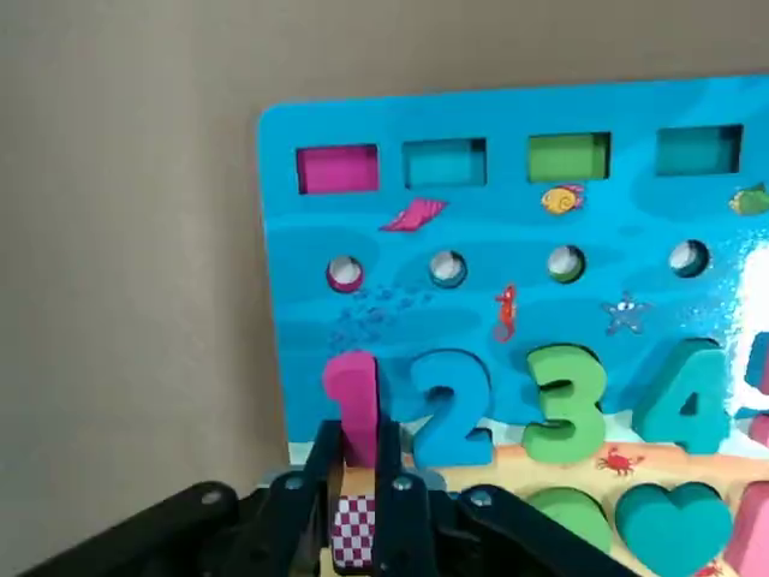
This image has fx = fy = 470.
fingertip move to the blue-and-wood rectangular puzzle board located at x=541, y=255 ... 0.057 meters to the right, 0.064 meters up, 0.001 meters back
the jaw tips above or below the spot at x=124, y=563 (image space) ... above
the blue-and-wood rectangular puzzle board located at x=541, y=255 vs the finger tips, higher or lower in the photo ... higher
